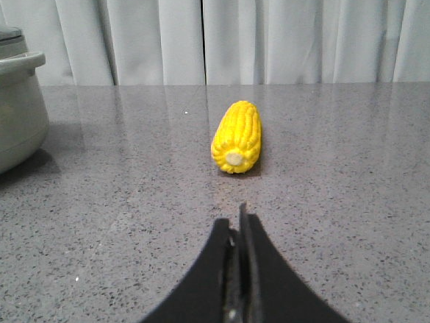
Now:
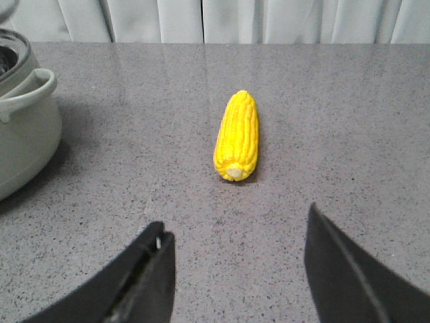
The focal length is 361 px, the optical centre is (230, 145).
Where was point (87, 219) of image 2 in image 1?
[59, 207]
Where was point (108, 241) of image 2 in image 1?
[80, 226]
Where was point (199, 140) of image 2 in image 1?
[197, 145]
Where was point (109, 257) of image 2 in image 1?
[79, 239]
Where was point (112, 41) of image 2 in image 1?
[114, 84]
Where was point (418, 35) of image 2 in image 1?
[420, 73]
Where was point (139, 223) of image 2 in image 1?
[120, 210]
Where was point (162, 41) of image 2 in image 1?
[165, 83]
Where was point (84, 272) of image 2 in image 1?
[45, 253]
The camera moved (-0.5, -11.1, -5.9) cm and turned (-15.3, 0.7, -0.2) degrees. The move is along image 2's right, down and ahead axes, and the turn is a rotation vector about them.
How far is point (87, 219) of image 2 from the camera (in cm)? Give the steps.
Match in image 1: (59, 207)
Lens distortion: small
Without the rotation = (59, 207) rotated by (15.3, -0.7, 0.2) degrees = (55, 109)
Disparity in y = 109 − 219 = -110 px
Pixels from centre = 109 − 145 = -36 px
Depth = (focal length × move down − pixels from centre × move ahead) ÷ disparity = (361 × (-11.1) − (-36) × (-5.9)) ÷ (-110) = (-4007.1 − 212.4) ÷ (-110) = -4219.5 ÷ (-110) = 38.4 cm
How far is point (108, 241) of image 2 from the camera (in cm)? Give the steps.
Match in image 1: (80, 226)
Lens distortion: small
Without the rotation = (80, 226) rotated by (15.3, -0.7, 0.2) degrees = (78, 128)
Disparity in y = 128 − 241 = -113 px
Pixels from centre = 128 − 145 = -17 px
Depth = (focal length × move down − pixels from centre × move ahead) ÷ disparity = (361 × (-11.1) − (-17) × (-5.9)) ÷ (-113) = (-4007.1 − 100.3) ÷ (-113) = -4107.4 ÷ (-113) = 36.3 cm
